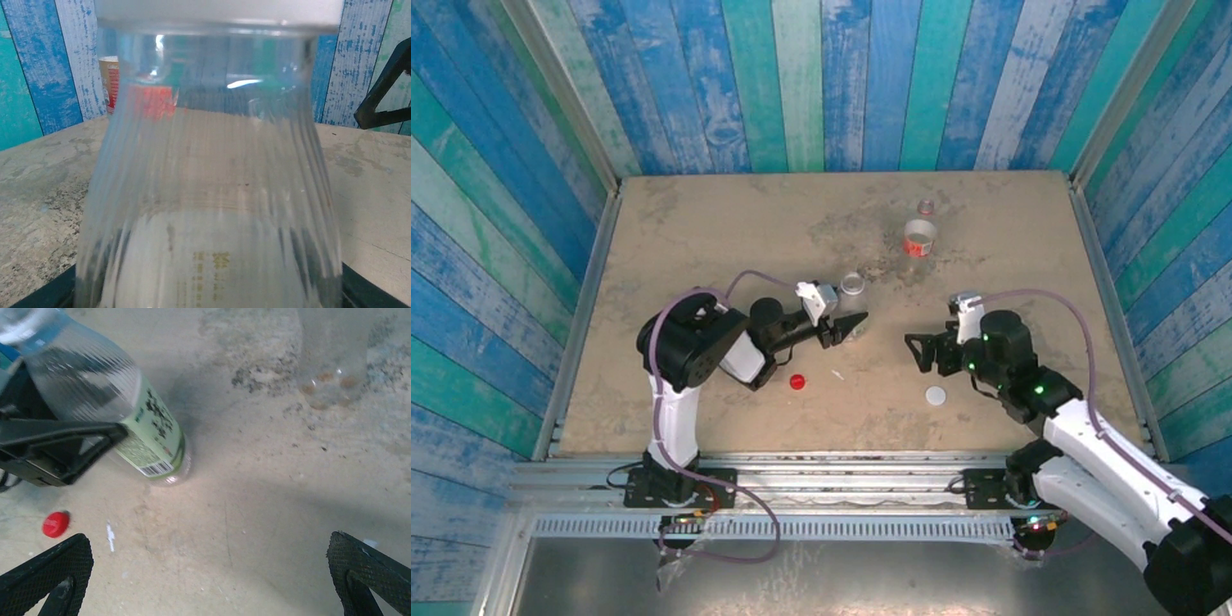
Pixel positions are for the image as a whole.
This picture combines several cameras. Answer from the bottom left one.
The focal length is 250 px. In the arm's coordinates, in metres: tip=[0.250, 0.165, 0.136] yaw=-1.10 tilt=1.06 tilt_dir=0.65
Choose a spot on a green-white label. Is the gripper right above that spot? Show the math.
Green-white label: at (151, 433)
Where the gripper would land: (260, 582)
Error right in the picture ≈ -0.062 m
Error up in the picture ≈ 0.101 m
Picture right, in the arm's axes = (cos(yaw), sin(yaw)) = (cos(-1.10), sin(-1.10)) = (0.454, -0.891)
Picture up, in the arm's axes = (-sin(yaw), cos(yaw)) = (0.891, 0.454)
Move = error right × picture right + error up × picture up = -0.062 × (0.454, -0.891) + 0.101 × (0.891, 0.454) = (0.062, 0.101) m
Goal = tip + move = (0.250, 0.165) + (0.062, 0.101) = (0.312, 0.266) m
Distance to move = √(0.062² + 0.101²) = 0.119 m
Lined up (within 0.02 m)? 0.119 ≥ 0.02, so no
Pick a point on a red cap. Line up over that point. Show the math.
Red cap: at (56, 523)
Where the gripper would land: (260, 582)
Error right in the picture ≈ -0.226 m
Error up in the picture ≈ 0.068 m
Picture right, in the arm's axes = (cos(yaw), sin(yaw)) = (cos(-1.10), sin(-1.10)) = (0.454, -0.891)
Picture up, in the arm's axes = (-sin(yaw), cos(yaw)) = (0.891, 0.454)
Move = error right × picture right + error up × picture up = -0.226 × (0.454, -0.891) + 0.068 × (0.891, 0.454) = (-0.042, 0.232) m
Goal = tip + move = (0.250, 0.165) + (-0.042, 0.232) = (0.208, 0.397) m
Distance to move = √((-0.042)² + 0.232²) = 0.236 m
Already lined up (within 0.02 m)? 0.236 ≥ 0.02, so no
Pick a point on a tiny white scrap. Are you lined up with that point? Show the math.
Tiny white scrap: at (111, 537)
Where the gripper would land: (260, 582)
Error right in the picture ≈ -0.154 m
Error up in the picture ≈ 0.049 m
Picture right, in the arm's axes = (cos(yaw), sin(yaw)) = (cos(-1.10), sin(-1.10)) = (0.454, -0.891)
Picture up, in the arm's axes = (-sin(yaw), cos(yaw)) = (0.891, 0.454)
Move = error right × picture right + error up × picture up = -0.154 × (0.454, -0.891) + 0.049 × (0.891, 0.454) = (-0.026, 0.159) m
Goal = tip + move = (0.250, 0.165) + (-0.026, 0.159) = (0.224, 0.324) m
Distance to move = √((-0.026)² + 0.159²) = 0.161 m
Lined up (within 0.02 m)? 0.161 ≥ 0.02, so no
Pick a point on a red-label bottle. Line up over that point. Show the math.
Red-label bottle: at (330, 372)
Where the gripper would land: (260, 582)
Error right in the picture ≈ 0.101 m
Error up in the picture ≈ 0.201 m
Picture right, in the arm's axes = (cos(yaw), sin(yaw)) = (cos(-1.10), sin(-1.10)) = (0.454, -0.891)
Picture up, in the arm's axes = (-sin(yaw), cos(yaw)) = (0.891, 0.454)
Move = error right × picture right + error up × picture up = 0.101 × (0.454, -0.891) + 0.201 × (0.891, 0.454) = (0.225, 0.001) m
Goal = tip + move = (0.250, 0.165) + (0.225, 0.001) = (0.475, 0.166) m
Distance to move = √(0.225² + 0.001²) = 0.225 m
Already lined up (within 0.02 m)? 0.225 ≥ 0.02, so no
